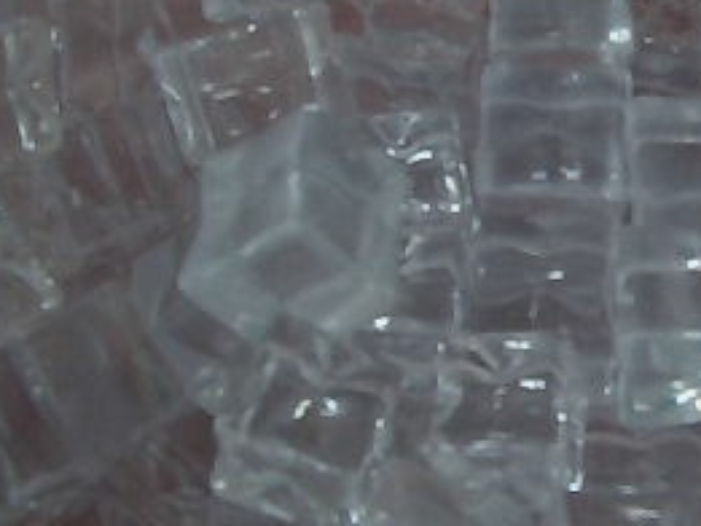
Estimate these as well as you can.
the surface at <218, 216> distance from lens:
0.172 m.
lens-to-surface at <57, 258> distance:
0.180 m.
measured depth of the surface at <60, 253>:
0.182 m.
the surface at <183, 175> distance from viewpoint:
0.198 m.
